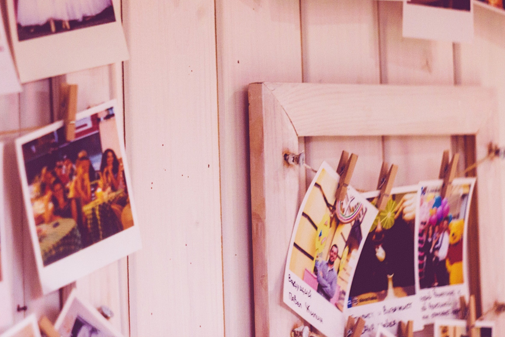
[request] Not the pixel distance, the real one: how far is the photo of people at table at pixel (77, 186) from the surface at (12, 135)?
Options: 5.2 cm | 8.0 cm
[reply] 5.2 cm
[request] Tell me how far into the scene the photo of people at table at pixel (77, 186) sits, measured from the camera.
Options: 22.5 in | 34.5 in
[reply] 22.5 in
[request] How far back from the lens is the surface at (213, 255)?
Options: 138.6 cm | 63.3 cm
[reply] 63.3 cm
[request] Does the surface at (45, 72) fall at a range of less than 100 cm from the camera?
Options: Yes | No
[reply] Yes
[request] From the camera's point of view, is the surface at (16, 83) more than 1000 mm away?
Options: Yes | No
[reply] No
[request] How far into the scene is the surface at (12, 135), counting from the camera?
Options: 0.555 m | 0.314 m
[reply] 0.555 m
